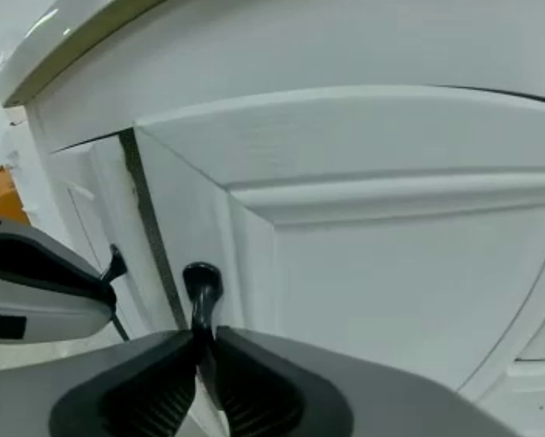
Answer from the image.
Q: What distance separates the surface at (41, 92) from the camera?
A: 19.4 centimeters
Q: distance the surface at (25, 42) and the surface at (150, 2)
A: 18.0 centimeters
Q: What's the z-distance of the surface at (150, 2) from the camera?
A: 11.7 centimeters
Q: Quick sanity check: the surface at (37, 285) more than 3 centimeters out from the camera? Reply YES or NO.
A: YES
